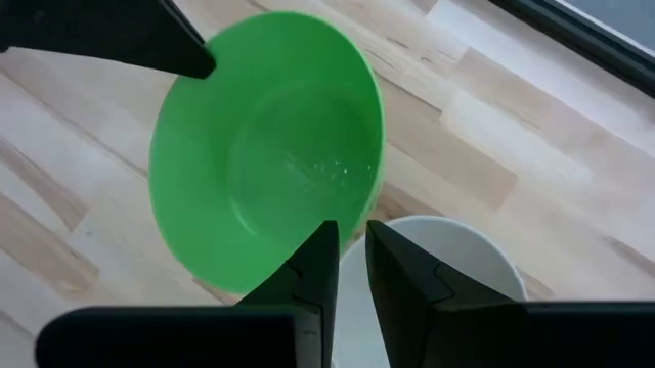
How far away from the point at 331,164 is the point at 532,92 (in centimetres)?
27.4

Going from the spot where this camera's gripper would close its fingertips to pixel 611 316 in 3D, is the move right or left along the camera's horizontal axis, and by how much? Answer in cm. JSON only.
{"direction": "right", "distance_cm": 1.9}

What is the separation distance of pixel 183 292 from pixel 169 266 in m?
0.030

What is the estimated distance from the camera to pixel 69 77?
35.1 cm

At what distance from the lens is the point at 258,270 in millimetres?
148

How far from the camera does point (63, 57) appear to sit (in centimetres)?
35.4

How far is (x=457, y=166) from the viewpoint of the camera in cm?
32.6

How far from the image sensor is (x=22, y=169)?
0.342 metres

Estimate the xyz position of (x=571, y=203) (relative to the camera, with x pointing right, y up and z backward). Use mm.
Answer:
(237, -20, -317)

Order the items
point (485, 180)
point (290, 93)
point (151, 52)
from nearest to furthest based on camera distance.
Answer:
point (151, 52), point (290, 93), point (485, 180)

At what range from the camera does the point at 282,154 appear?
180 millimetres

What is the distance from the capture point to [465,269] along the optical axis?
0.884 ft

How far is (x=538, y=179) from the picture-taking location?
0.321 meters

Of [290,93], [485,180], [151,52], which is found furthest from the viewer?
[485,180]

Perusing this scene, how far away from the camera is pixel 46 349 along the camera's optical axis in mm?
34

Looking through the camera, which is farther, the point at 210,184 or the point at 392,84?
the point at 392,84

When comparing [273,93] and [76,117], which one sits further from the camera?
[76,117]

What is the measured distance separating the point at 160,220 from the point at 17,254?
298 millimetres

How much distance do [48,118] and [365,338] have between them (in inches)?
15.33

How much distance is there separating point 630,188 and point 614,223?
38mm

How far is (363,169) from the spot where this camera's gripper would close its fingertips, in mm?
56

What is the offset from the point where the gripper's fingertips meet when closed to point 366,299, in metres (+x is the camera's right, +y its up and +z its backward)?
(0.027, -0.089, -0.198)

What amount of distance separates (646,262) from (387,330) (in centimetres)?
36.5

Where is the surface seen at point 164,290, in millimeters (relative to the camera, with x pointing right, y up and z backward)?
(-158, -106, -323)

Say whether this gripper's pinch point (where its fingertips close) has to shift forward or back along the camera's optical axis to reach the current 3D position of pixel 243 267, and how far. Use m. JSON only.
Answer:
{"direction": "forward", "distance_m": 0.041}

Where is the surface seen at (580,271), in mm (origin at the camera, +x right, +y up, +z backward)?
(240, -84, -310)

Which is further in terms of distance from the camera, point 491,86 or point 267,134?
point 491,86
